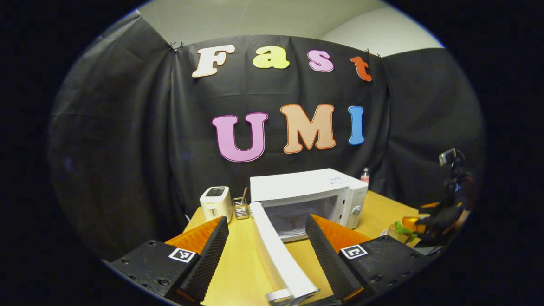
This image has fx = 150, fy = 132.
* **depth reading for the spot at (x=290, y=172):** 82.2 cm.
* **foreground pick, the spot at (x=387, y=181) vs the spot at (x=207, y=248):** The spot at (x=207, y=248).
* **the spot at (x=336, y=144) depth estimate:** 85.0 cm.
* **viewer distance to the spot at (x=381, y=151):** 83.4 cm.
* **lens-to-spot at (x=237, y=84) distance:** 72.9 cm.
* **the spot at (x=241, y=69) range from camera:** 72.2 cm.
